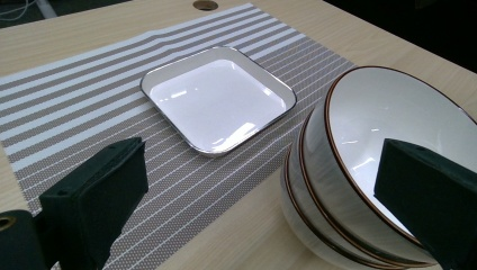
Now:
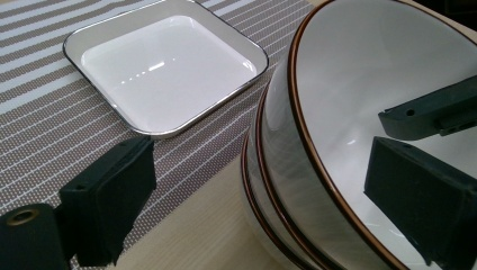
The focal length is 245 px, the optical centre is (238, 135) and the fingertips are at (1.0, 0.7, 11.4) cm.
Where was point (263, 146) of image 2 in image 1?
[305, 163]
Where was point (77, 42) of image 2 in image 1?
[149, 79]
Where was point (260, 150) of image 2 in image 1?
[303, 165]
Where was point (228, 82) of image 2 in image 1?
[265, 114]
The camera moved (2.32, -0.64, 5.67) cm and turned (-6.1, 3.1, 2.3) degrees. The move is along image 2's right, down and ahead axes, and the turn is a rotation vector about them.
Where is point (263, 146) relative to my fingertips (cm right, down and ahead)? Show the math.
Match in image 1: (305, 163)
Lens distortion: small
Corrected for the turn = (305, 163) rotated by (6.1, -3.1, -2.3) degrees = (291, 134)
Shift in x = 291 - 263 = 28 px
Pixels from centre = 291 - 238 = 53 px
Depth = (focal length * move right - pixels from centre * move ahead) / shift = (245 * 2.32 - 53 * 5.67) / 28 = (568.4 - 300.51) / 28 = 267.89 / 28 = 9.6 cm
Right of the camera = (x - centre x) * depth / focal length = (263 - 238) * 9.6 / 245 = 1.0 cm
Down from the camera = (y - centre y) * depth / focal length = (146 - 135) * 9.6 / 245 = 0.4 cm
From the fingertips = (right, down, depth) - fingertips = (1.0, 0.4, 9.6) - (1.0, 0.7, 11.4) = (0.0, -0.3, -1.8) cm
Is that point where the fingertips would close? yes
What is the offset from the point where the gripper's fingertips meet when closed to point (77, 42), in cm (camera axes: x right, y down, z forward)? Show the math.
Match in image 1: (149, 79)
Lens distortion: small
Corrected for the turn = (149, 79) rotated by (6.1, -3.1, -2.3) degrees = (128, 53)
Shift in x = 128 - 77 = 51 px
Pixels from centre = 128 - 238 = -110 px
Depth = (focal length * move right - pixels from centre * move ahead) / shift = (245 * 2.32 - (-110) * 5.67) / 51 = (568.4 - (-623.7)) / 51 = 1192.1 / 51 = 23.4 cm
Right of the camera ≈ -15.6 cm
Down from the camera ≈ -9.0 cm
From the fingertips = (right, down, depth) - fingertips = (-15.6, -9.0, 23.4) - (1.0, 0.7, 11.4) = (-16.6, -9.7, 12.0) cm
Is that point where the fingertips would close? no
